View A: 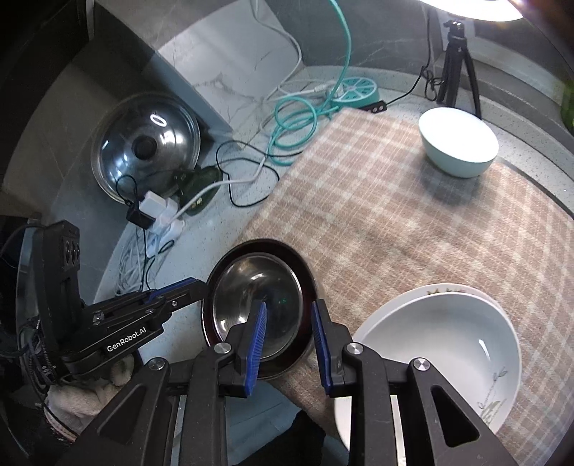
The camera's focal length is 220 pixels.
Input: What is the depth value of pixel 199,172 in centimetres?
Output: 50.7 cm
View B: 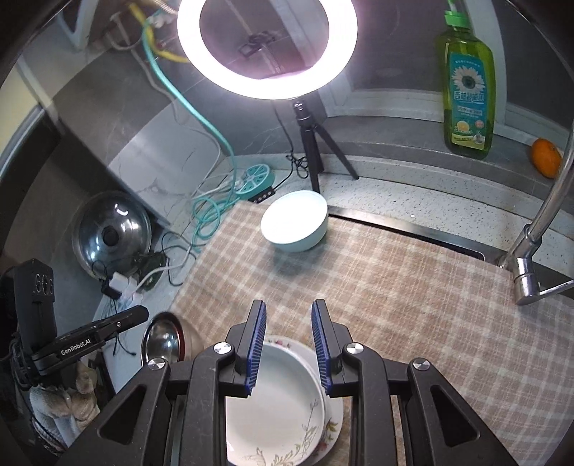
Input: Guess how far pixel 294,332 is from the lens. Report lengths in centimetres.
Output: 30.3 cm
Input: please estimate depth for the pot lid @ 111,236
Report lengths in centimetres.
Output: 53.0 cm
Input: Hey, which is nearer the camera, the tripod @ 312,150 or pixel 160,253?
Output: the tripod @ 312,150
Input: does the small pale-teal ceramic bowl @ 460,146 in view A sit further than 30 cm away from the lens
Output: no
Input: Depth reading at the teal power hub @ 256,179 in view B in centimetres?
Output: 55.7 cm
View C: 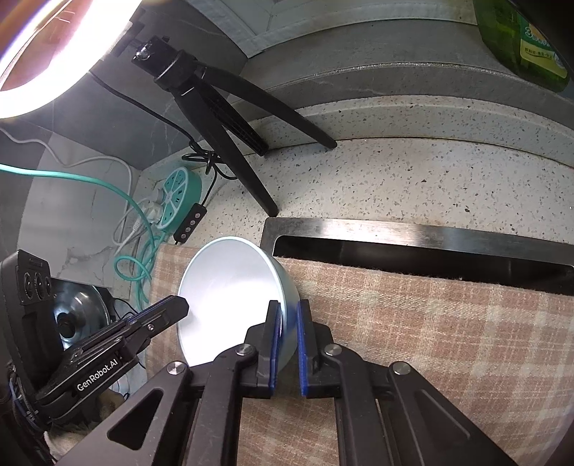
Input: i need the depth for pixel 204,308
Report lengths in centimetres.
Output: 17.4 cm
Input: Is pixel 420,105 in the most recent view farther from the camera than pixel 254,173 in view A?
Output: no
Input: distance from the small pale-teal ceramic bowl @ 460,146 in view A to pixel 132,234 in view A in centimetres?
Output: 77.0 cm
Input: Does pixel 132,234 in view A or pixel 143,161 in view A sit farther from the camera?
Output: pixel 132,234 in view A
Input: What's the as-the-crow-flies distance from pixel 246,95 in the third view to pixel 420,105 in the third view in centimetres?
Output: 14.6 cm
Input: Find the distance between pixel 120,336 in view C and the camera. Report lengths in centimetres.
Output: 10.1 cm
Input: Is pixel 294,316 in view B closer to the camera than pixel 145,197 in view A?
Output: yes
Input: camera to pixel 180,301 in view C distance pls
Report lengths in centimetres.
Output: 15.9 cm
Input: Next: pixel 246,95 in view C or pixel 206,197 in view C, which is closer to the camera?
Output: pixel 246,95 in view C
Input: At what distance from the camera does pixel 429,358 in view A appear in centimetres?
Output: 15.8 cm
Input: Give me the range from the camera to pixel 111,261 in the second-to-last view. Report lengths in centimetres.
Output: 56.7 cm
